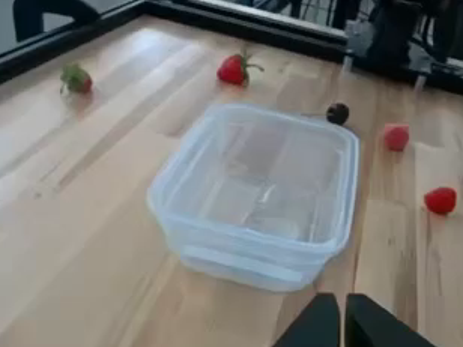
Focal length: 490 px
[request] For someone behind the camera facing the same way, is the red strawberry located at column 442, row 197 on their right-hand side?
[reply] Yes.
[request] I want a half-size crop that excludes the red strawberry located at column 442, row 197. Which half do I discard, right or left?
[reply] Right.
